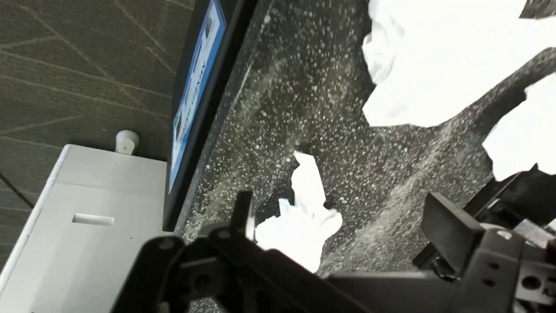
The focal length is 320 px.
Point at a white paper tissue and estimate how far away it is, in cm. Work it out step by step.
Location: (464, 44)
Edges: (367, 63), (524, 63)
Size in the image = 524 - 367 = 157 px
Actual size ≈ 10.1 cm
Depth = focal length · actual size / size in the image = 320 · 10.1 / 157 = 20.6 cm
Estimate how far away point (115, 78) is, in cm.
103.6
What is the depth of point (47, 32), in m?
0.913
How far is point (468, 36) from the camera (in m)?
0.202
